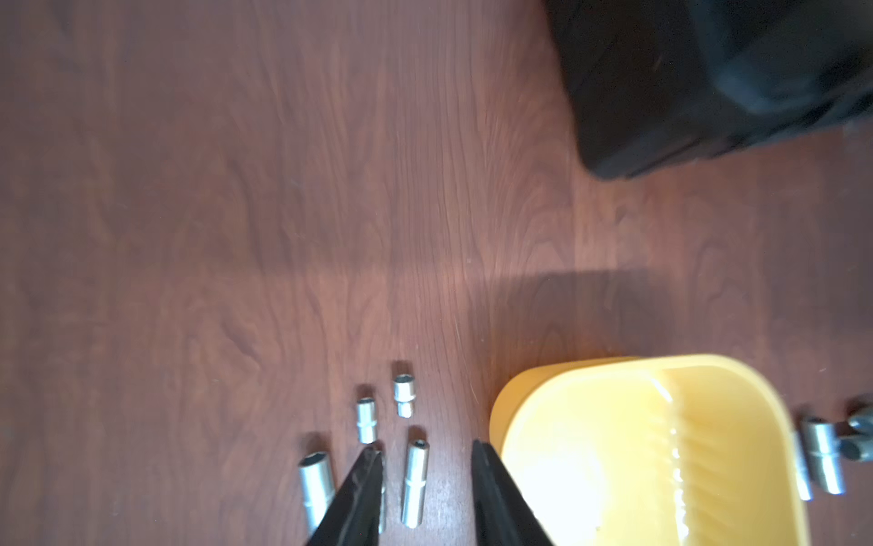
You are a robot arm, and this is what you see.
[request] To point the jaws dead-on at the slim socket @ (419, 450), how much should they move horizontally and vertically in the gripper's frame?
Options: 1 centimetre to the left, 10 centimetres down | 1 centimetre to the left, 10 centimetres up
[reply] 1 centimetre to the left, 10 centimetres down
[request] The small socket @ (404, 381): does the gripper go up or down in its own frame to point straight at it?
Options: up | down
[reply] down
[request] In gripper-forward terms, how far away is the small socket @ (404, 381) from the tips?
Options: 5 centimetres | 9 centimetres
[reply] 9 centimetres
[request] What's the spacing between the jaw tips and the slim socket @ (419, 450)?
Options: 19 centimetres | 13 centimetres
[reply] 13 centimetres
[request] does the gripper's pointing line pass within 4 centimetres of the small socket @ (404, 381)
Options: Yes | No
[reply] No
